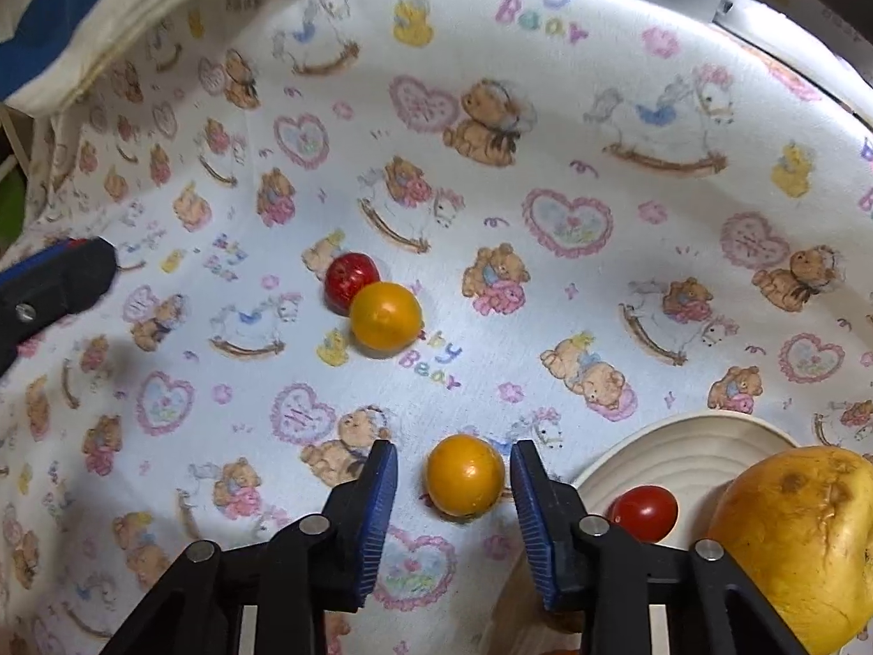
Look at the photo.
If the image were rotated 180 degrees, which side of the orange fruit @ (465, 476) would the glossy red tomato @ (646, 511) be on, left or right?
left
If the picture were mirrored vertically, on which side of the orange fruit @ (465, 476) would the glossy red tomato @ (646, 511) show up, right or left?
right
